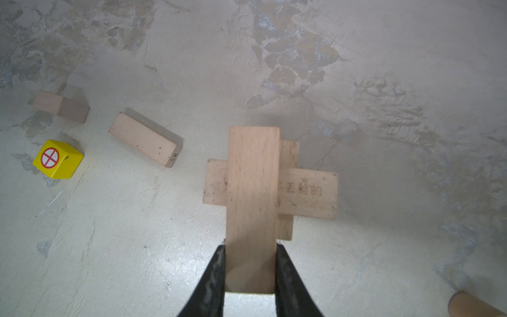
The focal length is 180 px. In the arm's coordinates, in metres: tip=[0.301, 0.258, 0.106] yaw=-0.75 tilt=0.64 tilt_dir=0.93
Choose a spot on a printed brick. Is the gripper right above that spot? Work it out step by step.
Printed brick: pixel (308, 193)
Spot straight below the gripper: (248, 258)
Gap right in the picture: about 0.034 m
Gap up in the picture: about 0.031 m
Picture right, in the arm's axes = (cos(yaw), sin(yaw)) = (cos(-0.75), sin(-0.75)) = (0.732, -0.682)
Picture up, in the arm's axes = (-sin(yaw), cos(yaw)) = (0.682, 0.732)
Move = gap right * picture right + gap up * picture up = 0.034 * (0.732, -0.682) + 0.031 * (0.682, 0.732) = (0.046, 0.000) m
Target = tip + move = (0.301, 0.258) + (0.046, 0.000) = (0.347, 0.258) m
Distance to move = sqrt(0.046^2 + 0.000^2) = 0.046 m
Lined up (within 0.02 m)? 0.046 >= 0.02, so no
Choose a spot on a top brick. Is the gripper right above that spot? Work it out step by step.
Top brick: pixel (251, 192)
Spot straight below the gripper: (248, 258)
Gap right in the picture: about 0.003 m
Gap up in the picture: about 0.032 m
Picture right, in the arm's axes = (cos(yaw), sin(yaw)) = (cos(-0.75), sin(-0.75)) = (0.732, -0.682)
Picture up, in the arm's axes = (-sin(yaw), cos(yaw)) = (0.682, 0.732)
Move = gap right * picture right + gap up * picture up = 0.003 * (0.732, -0.682) + 0.032 * (0.682, 0.732) = (0.024, 0.021) m
Target = tip + move = (0.301, 0.258) + (0.024, 0.021) = (0.325, 0.279) m
Distance to move = sqrt(0.024^2 + 0.021^2) = 0.032 m
Lined up (within 0.02 m)? 0.032 >= 0.02, so no
